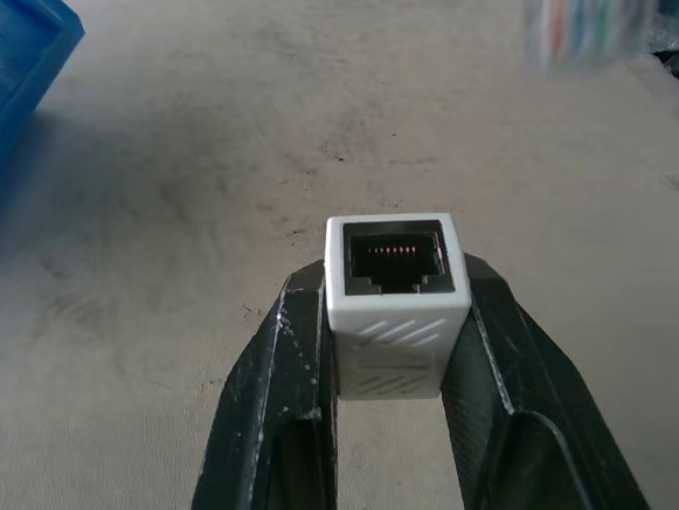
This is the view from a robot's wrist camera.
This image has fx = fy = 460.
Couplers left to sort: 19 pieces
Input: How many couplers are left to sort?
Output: There are 19 pieces left to sort.
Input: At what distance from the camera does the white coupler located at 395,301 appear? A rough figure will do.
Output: 70 millimeters
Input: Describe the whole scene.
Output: A black two-jawed gripper holds a white network coupler with its socket facing the camera, above a scuffed, pale grey-beige surface. Part of a blue object shows at the top left, and a blurry object with coloured stripes is at the top right.
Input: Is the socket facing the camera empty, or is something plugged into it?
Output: The socket is empty, with nothing plugged in.
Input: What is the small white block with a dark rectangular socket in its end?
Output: A network cable coupler
